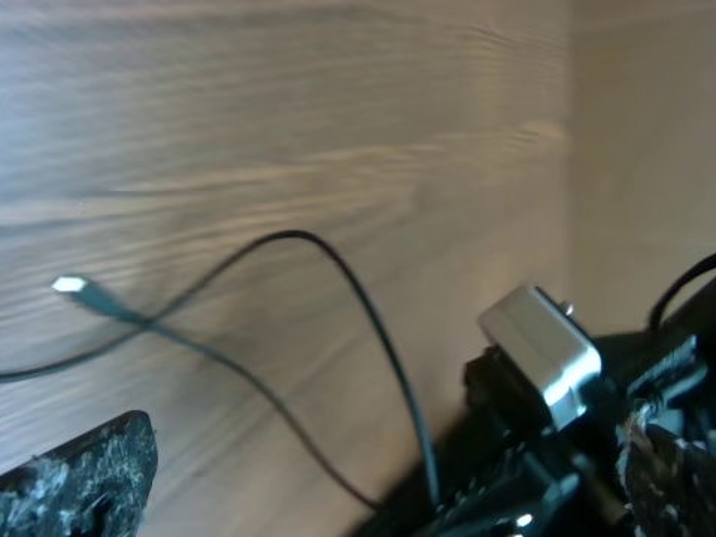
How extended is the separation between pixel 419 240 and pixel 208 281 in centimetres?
25.8

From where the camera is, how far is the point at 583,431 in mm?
175

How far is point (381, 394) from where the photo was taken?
1.635ft

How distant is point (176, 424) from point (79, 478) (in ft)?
0.887

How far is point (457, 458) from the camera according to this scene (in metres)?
0.205

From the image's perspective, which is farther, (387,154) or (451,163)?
(451,163)

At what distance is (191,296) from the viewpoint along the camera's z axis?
32.4cm

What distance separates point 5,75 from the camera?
23.8 centimetres

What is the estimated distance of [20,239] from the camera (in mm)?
250

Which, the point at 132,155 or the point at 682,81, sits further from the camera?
the point at 682,81

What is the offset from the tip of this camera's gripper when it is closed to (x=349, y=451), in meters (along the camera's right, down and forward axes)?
(-0.014, 0.142, 0.374)

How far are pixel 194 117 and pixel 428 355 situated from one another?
0.371 meters

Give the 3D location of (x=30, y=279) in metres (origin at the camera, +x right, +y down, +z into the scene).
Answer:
(-0.163, 0.006, 0.255)

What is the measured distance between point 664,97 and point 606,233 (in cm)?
26.0

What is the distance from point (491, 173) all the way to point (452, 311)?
195mm

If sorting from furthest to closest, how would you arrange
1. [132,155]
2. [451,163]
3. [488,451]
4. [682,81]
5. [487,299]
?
[682,81] → [487,299] → [451,163] → [132,155] → [488,451]

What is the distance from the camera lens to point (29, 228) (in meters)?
0.252

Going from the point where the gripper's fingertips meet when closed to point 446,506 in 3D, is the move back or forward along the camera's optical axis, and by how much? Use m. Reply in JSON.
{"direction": "forward", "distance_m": 0.102}

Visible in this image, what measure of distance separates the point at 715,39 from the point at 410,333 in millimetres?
694

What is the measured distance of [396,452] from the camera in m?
0.533

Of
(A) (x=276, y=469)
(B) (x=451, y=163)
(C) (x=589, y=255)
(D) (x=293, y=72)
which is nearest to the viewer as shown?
(D) (x=293, y=72)

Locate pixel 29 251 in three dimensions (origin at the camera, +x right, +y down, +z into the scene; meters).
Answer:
(-0.163, -0.009, 0.253)

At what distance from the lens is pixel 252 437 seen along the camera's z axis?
1.233ft

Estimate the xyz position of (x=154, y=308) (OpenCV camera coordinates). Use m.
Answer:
(-0.123, 0.024, 0.306)

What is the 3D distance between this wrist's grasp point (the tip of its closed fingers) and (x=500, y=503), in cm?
12.1

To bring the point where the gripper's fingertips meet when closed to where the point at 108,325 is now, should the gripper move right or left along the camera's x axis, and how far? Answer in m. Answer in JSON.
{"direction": "left", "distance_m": 0.148}
